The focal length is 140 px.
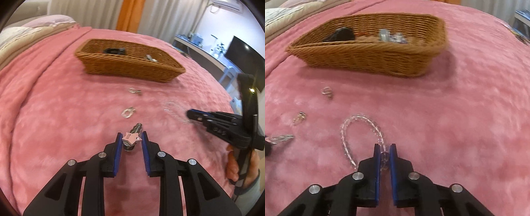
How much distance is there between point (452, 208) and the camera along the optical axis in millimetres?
56

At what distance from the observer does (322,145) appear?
13.0cm

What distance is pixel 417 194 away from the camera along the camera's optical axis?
68mm

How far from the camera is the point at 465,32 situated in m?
0.352

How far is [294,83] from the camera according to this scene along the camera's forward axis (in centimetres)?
20.6

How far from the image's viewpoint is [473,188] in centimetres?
10.0

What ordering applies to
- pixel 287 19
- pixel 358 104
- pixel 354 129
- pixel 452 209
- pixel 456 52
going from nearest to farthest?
pixel 452 209, pixel 354 129, pixel 358 104, pixel 456 52, pixel 287 19

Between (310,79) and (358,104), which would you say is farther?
(310,79)

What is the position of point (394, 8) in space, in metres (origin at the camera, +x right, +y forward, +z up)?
(-0.005, 0.591, 0.509)

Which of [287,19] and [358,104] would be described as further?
[287,19]

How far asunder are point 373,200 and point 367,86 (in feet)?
0.503

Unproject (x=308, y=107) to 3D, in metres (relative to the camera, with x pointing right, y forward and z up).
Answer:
(-0.122, 0.167, 0.002)

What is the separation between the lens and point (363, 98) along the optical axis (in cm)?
17.4

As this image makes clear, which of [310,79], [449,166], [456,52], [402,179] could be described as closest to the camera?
[402,179]

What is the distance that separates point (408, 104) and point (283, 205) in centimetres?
18.3

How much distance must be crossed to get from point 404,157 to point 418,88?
0.096m

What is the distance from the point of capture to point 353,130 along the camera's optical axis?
14.3 cm

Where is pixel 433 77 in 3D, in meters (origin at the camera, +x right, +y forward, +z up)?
(0.054, 0.199, 0.046)

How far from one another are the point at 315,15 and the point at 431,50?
753 mm

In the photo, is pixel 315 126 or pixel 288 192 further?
pixel 315 126

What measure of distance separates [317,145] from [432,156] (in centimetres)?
11.9

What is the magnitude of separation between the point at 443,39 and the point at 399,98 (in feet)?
0.313

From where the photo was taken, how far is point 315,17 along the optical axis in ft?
1.730
